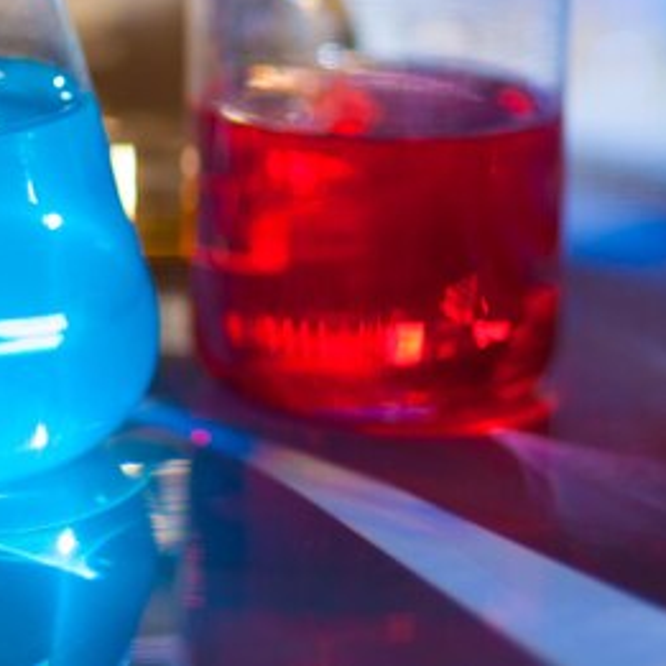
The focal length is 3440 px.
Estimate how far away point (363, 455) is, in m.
0.529
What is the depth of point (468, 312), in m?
0.535
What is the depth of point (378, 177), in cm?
52.9
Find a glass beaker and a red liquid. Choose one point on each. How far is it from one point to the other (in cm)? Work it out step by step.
Glass beaker: pixel (381, 126), depth ≈ 54.0 cm
Red liquid: pixel (381, 243), depth ≈ 52.9 cm
Gap across the image ≈ 1.8 cm
Depth gap = 54.0 - 52.9 = 1.1 cm
Distance = sqrt(gap across the image^2 + depth gap^2) = sqrt(1.8^2 + 1.1^2) = 2.1 cm
